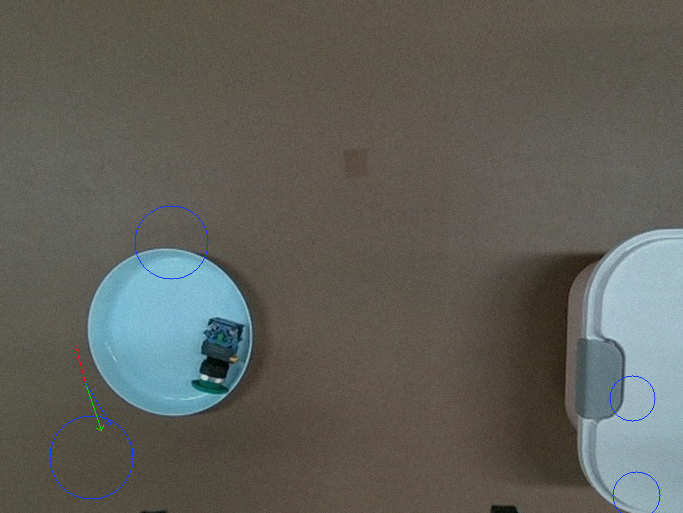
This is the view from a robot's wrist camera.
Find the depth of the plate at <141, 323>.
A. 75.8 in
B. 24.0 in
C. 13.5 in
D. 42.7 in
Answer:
B
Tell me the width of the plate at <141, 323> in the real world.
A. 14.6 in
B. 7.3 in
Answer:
B
